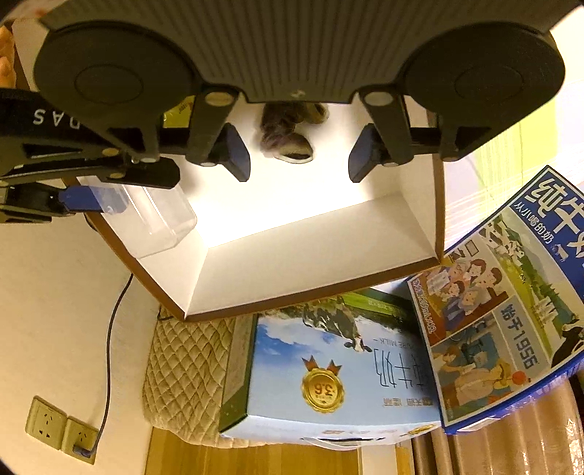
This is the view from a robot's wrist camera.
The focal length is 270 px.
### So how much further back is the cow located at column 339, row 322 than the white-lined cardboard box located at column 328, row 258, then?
By about 6.3 cm.

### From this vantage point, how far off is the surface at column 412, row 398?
It's 26.1 cm away.

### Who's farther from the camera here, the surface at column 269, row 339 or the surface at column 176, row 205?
That's the surface at column 269, row 339.

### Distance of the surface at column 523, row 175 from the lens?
Around 25.5 cm.

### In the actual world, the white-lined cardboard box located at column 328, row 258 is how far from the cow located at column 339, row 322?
Best guess: 10.2 cm.

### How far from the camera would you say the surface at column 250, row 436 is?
Approximately 24.2 cm.

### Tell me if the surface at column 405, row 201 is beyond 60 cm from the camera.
No.

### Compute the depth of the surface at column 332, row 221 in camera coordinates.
28.1 cm, roughly.

